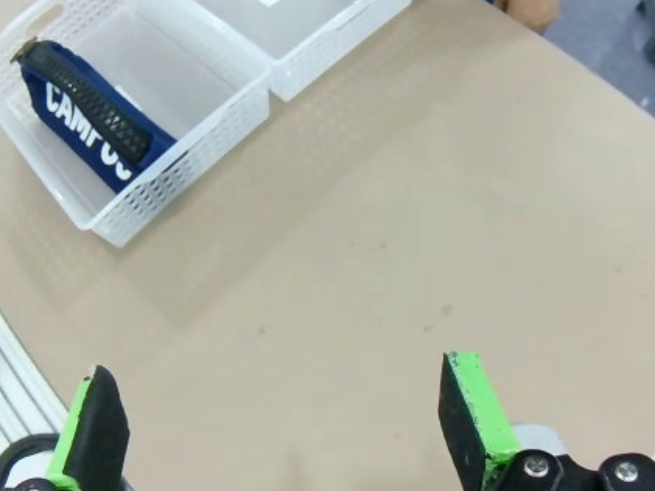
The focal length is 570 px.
- Camera-to-spot at pixel 441,260 range in mm? Leave out the unit.
= 493
- is the camera less than 700 mm away from the spot at pixel 577,193
Yes or no?
= yes
- distance camera the spot at pixel 66,254
Use mm. Leave out the unit.
= 554
- What's the spatial distance between the spot at pixel 596,219 and the spot at pixel 221,480 in mm? Leave out the unit.
= 403
- What depth does the camera see the spot at pixel 596,219 at in mm? Leave out the unit.
= 474
- Depth check: which is nearer the camera, the spot at pixel 221,480 or the spot at pixel 350,230?
= spot at pixel 221,480
- Please estimate how far the spot at pixel 577,193 lies from the spot at pixel 576,87. Use mm. Leave out the unit.
= 127
- dist the spot at pixel 66,254 to the spot at pixel 350,230 in mm? Leave out the unit.
= 298
